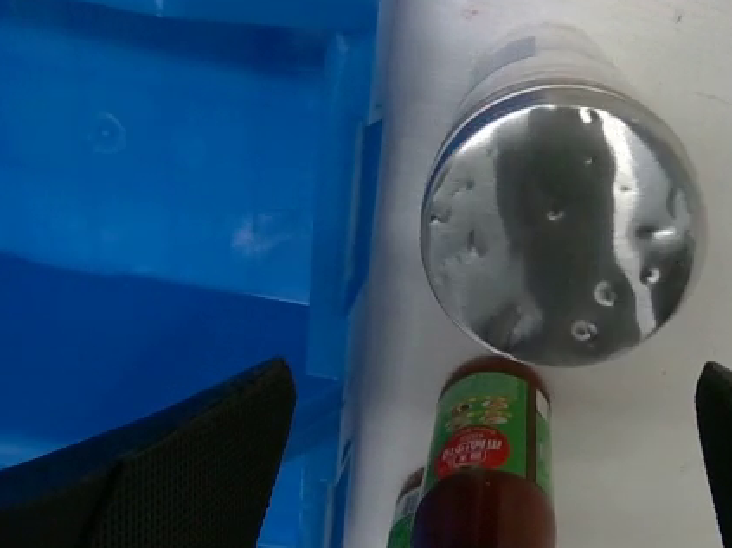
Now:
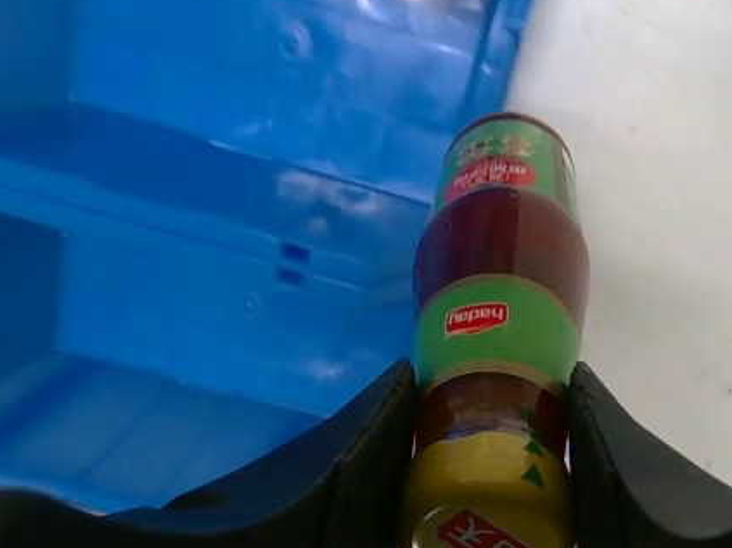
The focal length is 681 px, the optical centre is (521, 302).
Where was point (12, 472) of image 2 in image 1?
out of view
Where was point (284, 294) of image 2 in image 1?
hidden
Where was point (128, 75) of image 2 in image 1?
out of view
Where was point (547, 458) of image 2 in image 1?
moved
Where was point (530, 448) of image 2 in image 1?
moved
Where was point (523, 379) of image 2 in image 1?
moved
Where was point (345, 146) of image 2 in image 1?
[198, 252]
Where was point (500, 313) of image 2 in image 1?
moved
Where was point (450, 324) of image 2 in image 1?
moved
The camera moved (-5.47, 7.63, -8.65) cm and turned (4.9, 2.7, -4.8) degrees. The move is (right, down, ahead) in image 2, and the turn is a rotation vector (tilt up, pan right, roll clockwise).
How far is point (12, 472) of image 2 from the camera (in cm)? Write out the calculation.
Match in image 1: out of view, so can't triangulate
Estimated depth ~ 32.3 cm
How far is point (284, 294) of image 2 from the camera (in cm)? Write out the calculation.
Match in image 1: hidden, so can't triangulate
Estimated depth ~ 40.1 cm
